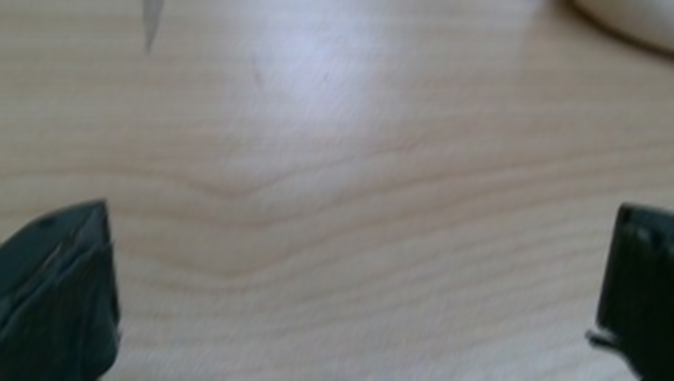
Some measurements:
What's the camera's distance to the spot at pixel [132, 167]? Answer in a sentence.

The spot at pixel [132, 167] appears at a camera distance of 14.7 centimetres.

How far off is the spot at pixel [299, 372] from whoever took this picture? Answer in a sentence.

From where the picture was taken, the spot at pixel [299, 372] is about 11.6 centimetres away.

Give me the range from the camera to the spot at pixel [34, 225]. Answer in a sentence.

The scene depth at the spot at pixel [34, 225] is 8.0 centimetres.

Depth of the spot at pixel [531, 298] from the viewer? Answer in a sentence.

Seen from the camera, the spot at pixel [531, 298] lies at a depth of 14.0 centimetres.

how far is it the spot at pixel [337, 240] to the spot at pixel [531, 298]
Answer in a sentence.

Measured point to point, the spot at pixel [337, 240] and the spot at pixel [531, 298] are 5.1 centimetres apart.

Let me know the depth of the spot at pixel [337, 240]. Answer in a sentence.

The distance from the camera to the spot at pixel [337, 240] comes out to 14.2 centimetres.

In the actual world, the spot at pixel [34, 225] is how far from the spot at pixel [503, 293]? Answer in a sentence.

As the crow flies, the spot at pixel [34, 225] to the spot at pixel [503, 293] is 10.8 centimetres.

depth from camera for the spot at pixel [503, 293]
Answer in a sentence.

From the viewpoint of this photo, the spot at pixel [503, 293] is 14.0 centimetres away.

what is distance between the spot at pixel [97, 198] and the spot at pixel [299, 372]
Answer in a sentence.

The 3D distance between the spot at pixel [97, 198] and the spot at pixel [299, 372] comes to 6.9 centimetres.

